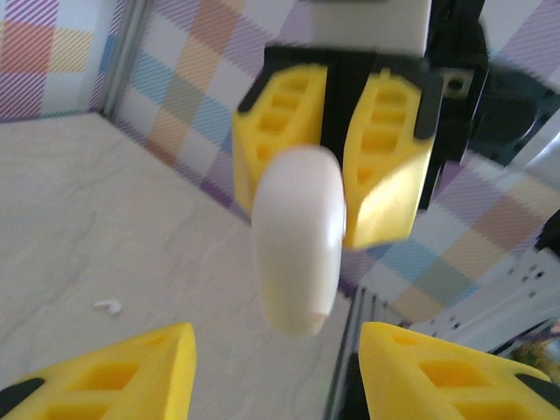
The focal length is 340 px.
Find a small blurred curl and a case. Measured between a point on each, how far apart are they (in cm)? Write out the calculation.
Small blurred curl: pixel (111, 306), depth ≈ 43.8 cm
Case: pixel (297, 241), depth ≈ 7.1 cm
Gap across the image ≈ 24.4 cm
Depth gap = 43.8 - 7.1 = 36.7 cm
Total distance = √(gap across the image² + depth gap²) = √(24.4² + 36.7²) = 44.1 cm
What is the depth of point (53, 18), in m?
0.59
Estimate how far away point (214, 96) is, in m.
0.75
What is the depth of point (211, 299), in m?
0.53
